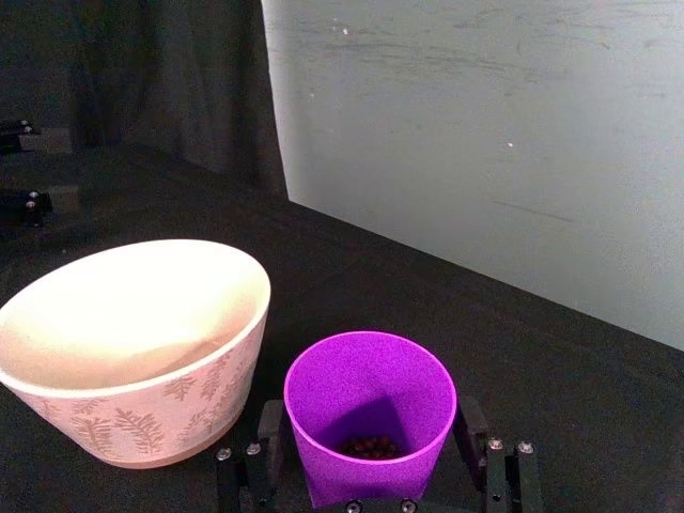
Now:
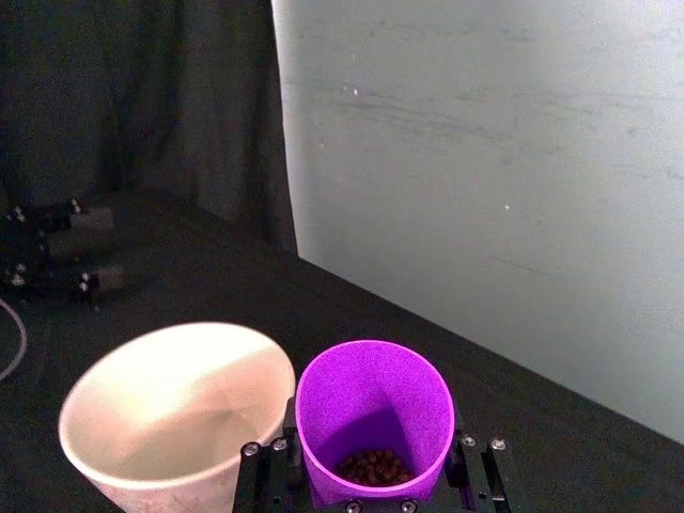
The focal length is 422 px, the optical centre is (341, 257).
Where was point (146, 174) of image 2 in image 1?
[126, 130]
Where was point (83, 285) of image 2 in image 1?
[31, 204]
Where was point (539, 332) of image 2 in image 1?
[546, 279]
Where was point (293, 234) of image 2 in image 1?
[285, 191]
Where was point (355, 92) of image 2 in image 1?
[345, 31]
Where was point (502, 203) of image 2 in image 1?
[506, 140]
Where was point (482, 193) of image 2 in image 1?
[483, 132]
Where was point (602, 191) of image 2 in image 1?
[615, 117]
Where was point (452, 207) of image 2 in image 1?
[452, 150]
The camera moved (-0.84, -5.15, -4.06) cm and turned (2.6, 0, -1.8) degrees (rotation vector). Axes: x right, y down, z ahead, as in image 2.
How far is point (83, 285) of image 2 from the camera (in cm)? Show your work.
Match in image 1: (31, 204)
Lens distortion: small
Without the rotation = (31, 204) rotated by (-2.6, 0, 1.8) degrees = (34, 214)
Parallax in y = 214 - 285 = -71 px
Pixels from centre = 214 - 257 = -43 px
Depth = (focal length * move down - pixels from centre * move ahead) / parallax = (422 * (-5.15) - (-43) * (-4.06)) / (-71) = (-2173.3 - 174.58) / (-71) = -2347.88 / (-71) = 33.1 cm
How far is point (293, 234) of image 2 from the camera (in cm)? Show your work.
Match in image 1: (285, 191)
Lens distortion: small
Without the rotation = (285, 191) rotated by (-2.6, 0, 1.8) degrees = (287, 209)
Parallax in y = 209 - 234 = -25 px
Pixels from centre = 209 - 257 = -48 px
Depth = (focal length * move down - pixels from centre * move ahead) / parallax = (422 * (-5.15) - (-48) * (-4.06)) / (-25) = (-2173.3 - 194.88) / (-25) = -2368.18 / (-25) = 94.7 cm
